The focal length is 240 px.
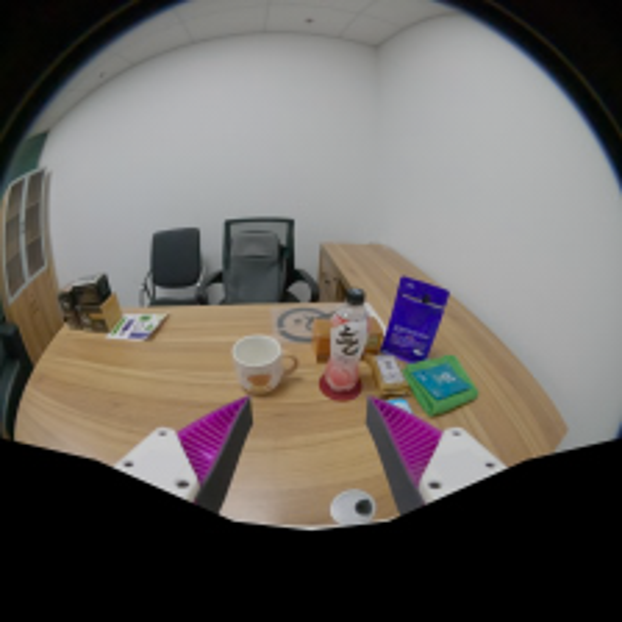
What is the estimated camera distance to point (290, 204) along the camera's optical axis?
1629 millimetres

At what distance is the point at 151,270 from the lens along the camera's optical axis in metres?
1.38

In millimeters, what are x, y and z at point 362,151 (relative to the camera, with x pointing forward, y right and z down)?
(1503, 380, -1186)

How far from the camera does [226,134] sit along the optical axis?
1271mm

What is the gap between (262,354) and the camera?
48.4 cm

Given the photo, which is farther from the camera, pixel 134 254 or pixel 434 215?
pixel 134 254

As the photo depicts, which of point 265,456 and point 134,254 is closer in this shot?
point 265,456

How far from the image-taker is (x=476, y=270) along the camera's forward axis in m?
0.81

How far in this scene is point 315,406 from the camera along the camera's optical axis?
0.43 metres

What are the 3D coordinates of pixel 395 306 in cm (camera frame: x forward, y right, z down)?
(54.5, 19.7, -0.8)

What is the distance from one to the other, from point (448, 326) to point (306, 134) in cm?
153.0

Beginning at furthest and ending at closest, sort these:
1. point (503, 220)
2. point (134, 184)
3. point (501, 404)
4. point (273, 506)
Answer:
1. point (134, 184)
2. point (503, 220)
3. point (501, 404)
4. point (273, 506)

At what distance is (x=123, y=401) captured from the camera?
36.7 cm

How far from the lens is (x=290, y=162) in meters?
1.47

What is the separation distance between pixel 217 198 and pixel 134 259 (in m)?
0.86

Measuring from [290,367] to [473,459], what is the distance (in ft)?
1.57

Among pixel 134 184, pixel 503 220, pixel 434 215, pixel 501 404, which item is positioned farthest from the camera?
pixel 134 184

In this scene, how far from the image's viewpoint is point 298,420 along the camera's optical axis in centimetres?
40.4

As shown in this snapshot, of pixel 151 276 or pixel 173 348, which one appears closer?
pixel 173 348

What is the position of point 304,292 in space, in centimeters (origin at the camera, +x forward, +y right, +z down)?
(204.6, -6.3, -14.5)

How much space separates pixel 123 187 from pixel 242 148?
99.9cm

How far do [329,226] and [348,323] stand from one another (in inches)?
60.23

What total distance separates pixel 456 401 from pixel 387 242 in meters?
1.32
